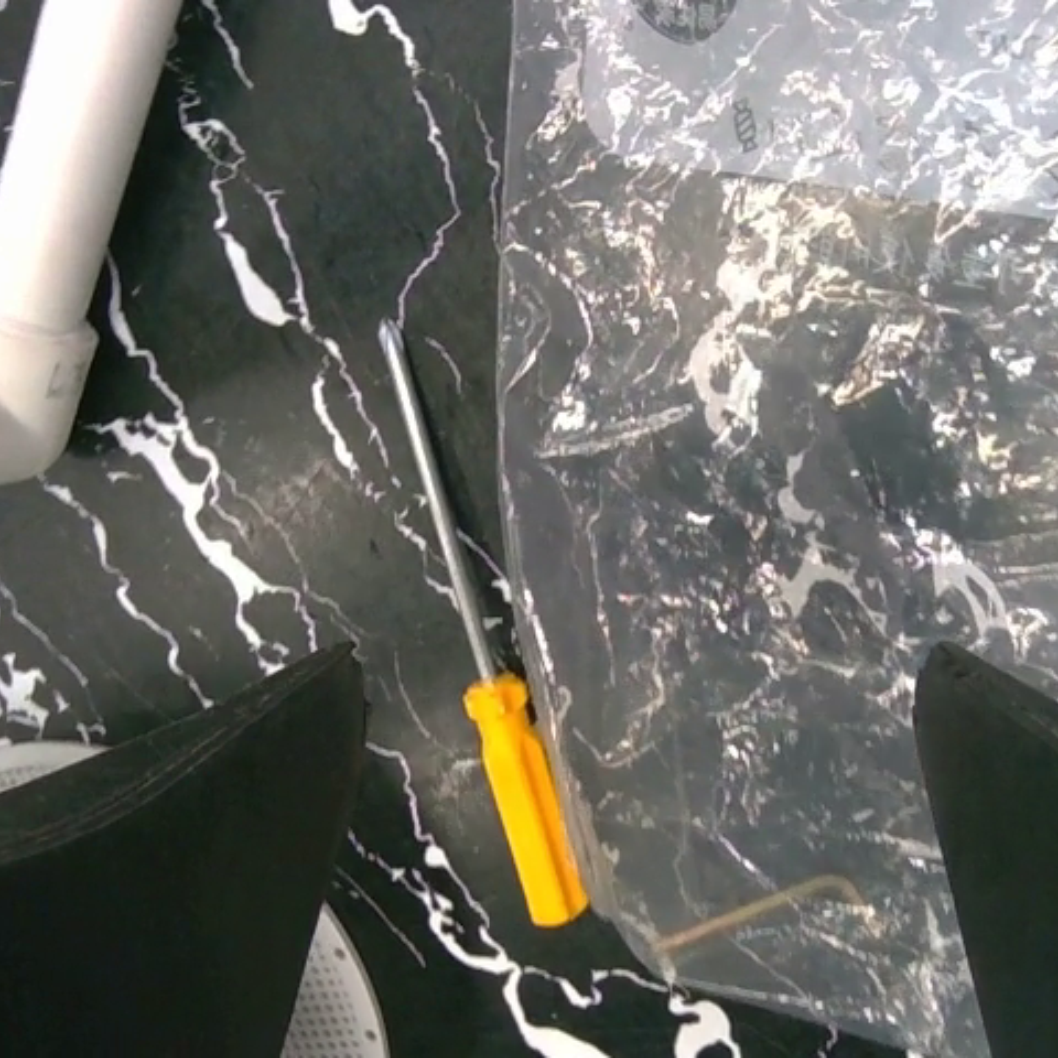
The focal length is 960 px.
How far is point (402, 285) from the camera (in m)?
0.238
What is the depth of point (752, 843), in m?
0.254
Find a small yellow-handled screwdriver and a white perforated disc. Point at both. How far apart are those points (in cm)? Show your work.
Small yellow-handled screwdriver: at (494, 695), depth ≈ 24.5 cm
White perforated disc: at (333, 1015), depth ≈ 30.0 cm
Gap across the image ≈ 12.6 cm
Depth gap = 30.0 − 24.5 = 5.5 cm
Total distance = √(gap across the image² + depth gap²) = √(12.6² + 5.5²) = 13.7 cm
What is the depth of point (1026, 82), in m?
0.196
